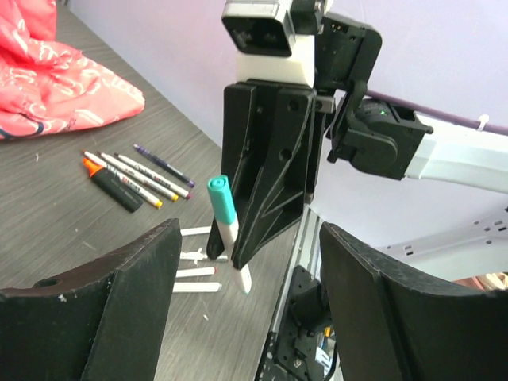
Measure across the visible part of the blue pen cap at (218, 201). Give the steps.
Physical size ≈ 1.2 cm
Edges: (211, 203), (232, 198)
Size in the image = √((232 - 211)² + (203 - 198)²) = 22 px
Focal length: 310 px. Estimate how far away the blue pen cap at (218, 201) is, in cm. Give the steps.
Distance = focal length · physical size / size in the image = 310 · 1.2 / 22 = 16.9 cm
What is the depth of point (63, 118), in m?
0.410
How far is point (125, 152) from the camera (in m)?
0.494
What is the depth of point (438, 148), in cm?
28.6
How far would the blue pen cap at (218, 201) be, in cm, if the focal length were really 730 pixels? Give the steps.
Distance = focal length · physical size / size in the image = 730 · 1.2 / 22 = 39.8 cm
